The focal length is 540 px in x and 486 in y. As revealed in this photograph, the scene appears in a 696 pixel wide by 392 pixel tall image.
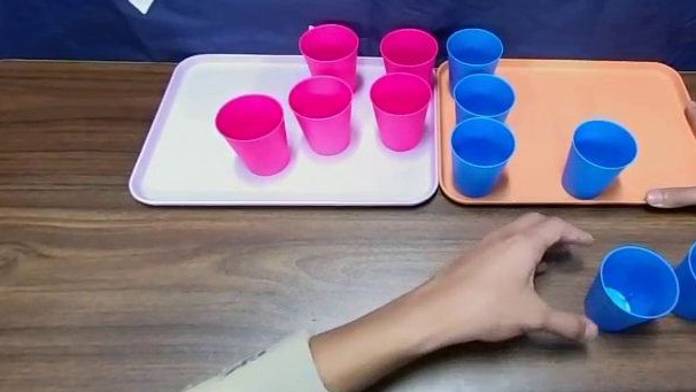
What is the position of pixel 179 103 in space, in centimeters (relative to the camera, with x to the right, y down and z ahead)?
(-18.3, -11.4, 62.5)

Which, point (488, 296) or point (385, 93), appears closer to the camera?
point (488, 296)

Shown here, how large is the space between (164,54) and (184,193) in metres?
0.215

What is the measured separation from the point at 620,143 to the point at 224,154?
40.1cm

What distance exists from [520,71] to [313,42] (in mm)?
268

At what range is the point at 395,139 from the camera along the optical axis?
0.575 m

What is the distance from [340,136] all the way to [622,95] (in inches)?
13.50

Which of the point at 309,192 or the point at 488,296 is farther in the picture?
the point at 309,192

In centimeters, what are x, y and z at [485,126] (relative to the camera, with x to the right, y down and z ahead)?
(13.0, -7.1, 49.9)

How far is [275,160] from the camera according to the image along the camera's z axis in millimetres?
561

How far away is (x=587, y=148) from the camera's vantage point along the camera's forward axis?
47.5 centimetres

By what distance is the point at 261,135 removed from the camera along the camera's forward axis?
50.9 cm

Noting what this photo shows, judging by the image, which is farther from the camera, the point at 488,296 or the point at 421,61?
the point at 421,61

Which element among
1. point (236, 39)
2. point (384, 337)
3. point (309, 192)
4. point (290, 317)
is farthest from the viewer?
point (236, 39)

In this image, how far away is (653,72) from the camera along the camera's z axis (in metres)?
0.607

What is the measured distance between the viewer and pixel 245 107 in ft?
1.696

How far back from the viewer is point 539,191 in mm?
552

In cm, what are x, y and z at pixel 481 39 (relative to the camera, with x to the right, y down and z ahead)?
(14.3, -18.7, 55.6)

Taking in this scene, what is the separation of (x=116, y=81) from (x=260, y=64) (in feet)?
0.550

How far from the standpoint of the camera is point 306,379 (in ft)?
1.257

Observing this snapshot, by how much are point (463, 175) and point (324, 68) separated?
0.196 metres

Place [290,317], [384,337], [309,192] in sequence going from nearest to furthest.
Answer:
[384,337], [290,317], [309,192]

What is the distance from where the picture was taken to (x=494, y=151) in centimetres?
50.6
